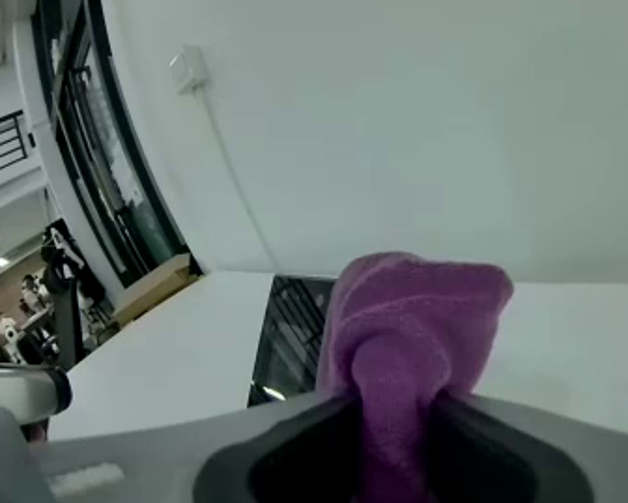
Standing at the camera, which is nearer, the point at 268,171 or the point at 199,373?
the point at 199,373

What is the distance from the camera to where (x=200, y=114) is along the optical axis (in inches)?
25.80

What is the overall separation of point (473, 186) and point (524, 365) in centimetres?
27.0

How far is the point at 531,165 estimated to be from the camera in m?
0.291

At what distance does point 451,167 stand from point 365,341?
0.352 meters

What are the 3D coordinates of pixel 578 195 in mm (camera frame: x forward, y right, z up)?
(265, 341, 78)

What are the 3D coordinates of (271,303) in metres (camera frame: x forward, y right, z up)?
(0.247, -0.037, -0.045)

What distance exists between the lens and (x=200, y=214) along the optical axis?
2.779ft

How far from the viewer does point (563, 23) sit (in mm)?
192

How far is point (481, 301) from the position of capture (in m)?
0.092

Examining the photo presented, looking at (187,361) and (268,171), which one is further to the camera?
(268,171)

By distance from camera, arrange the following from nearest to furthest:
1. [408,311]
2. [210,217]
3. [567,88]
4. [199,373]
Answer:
1. [408,311]
2. [567,88]
3. [199,373]
4. [210,217]

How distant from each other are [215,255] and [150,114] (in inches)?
18.49

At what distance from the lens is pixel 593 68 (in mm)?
193

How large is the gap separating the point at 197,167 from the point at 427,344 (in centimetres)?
80.1

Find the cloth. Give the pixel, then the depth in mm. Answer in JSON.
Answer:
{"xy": [395, 408], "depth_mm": 88}

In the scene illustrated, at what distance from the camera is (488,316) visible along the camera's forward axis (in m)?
0.092

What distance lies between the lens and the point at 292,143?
20.67 inches
